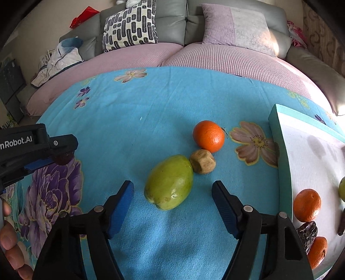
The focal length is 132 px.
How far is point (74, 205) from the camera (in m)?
0.112
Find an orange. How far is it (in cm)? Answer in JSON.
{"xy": [208, 136], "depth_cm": 12.5}
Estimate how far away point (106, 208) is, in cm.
6.9
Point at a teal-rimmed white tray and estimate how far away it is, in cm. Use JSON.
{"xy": [280, 155], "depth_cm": 11.1}
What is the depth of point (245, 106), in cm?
18.5
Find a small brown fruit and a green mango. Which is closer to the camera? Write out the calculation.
Small brown fruit: pixel (203, 161), depth ≈ 11.7 cm
Green mango: pixel (169, 183), depth ≈ 9.6 cm
Depths: 9.6 < 11.7
Closer to the camera: green mango
